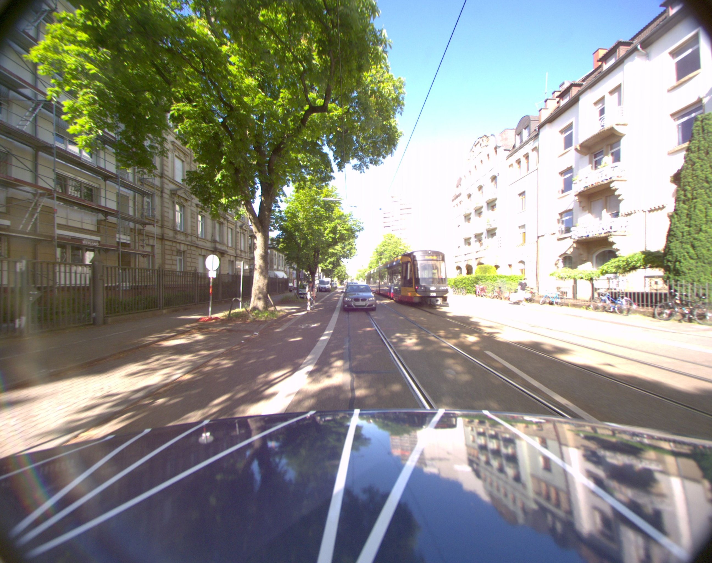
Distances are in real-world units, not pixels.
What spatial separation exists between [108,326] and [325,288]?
105 feet

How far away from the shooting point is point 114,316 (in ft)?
34.3

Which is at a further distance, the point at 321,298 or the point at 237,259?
the point at 237,259

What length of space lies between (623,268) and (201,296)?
21.5m

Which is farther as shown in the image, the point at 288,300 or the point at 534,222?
the point at 534,222

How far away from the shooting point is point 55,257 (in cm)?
1189

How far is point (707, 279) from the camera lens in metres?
8.86

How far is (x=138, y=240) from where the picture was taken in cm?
1668

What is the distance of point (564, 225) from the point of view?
21587 millimetres

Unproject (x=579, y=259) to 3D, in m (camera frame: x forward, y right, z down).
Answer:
(19.36, 17.17, -1.91)

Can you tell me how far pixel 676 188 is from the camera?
31.4 feet

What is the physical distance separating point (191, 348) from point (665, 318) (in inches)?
639

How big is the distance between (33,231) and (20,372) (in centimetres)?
1132

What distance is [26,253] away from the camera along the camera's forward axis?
1079cm

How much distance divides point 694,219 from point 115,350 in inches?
730

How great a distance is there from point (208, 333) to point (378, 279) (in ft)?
71.2

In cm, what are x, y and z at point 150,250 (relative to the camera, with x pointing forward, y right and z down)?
(1795, -1483, -242)

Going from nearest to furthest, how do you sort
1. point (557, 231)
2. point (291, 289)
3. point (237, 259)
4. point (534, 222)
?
point (557, 231) → point (534, 222) → point (237, 259) → point (291, 289)

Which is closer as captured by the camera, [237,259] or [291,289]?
[237,259]

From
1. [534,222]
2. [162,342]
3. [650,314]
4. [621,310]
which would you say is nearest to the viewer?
[162,342]

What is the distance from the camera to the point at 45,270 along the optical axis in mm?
6677

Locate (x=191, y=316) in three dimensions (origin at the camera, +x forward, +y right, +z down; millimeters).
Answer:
(11338, -7503, 1436)

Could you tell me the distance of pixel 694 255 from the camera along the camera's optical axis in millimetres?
8966
